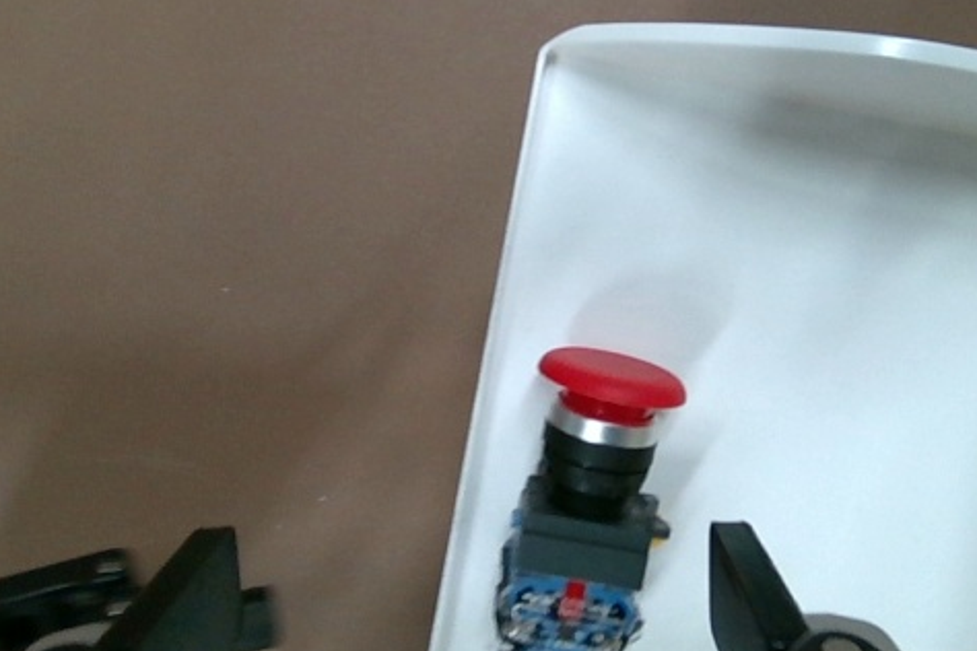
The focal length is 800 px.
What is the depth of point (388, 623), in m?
0.387
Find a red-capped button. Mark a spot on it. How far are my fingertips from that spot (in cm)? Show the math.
Where the fingertips would meet: pixel (473, 538), depth ≈ 16.4 cm
Red-capped button: pixel (611, 388), depth ≈ 19.0 cm
Forward = object depth - fingertip depth = 19.0 - 16.4 = 2.6 cm
Right of the fingertips ≈ 3.1 cm
Down from the fingertips ≈ -2.6 cm
Distance = √(forward² + right² + down²) = √(2.6² + 3.1² + (-2.6)²) = 4.8 cm
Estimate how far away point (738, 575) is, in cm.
12.6
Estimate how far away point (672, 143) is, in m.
0.216
